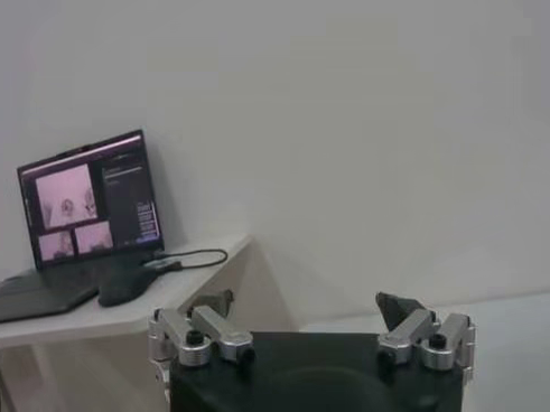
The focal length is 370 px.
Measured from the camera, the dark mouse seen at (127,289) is 52cm away.
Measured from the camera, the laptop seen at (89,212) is 83cm away.
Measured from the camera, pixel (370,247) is 69cm away.
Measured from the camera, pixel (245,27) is 70cm away.
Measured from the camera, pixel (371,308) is 70cm away.
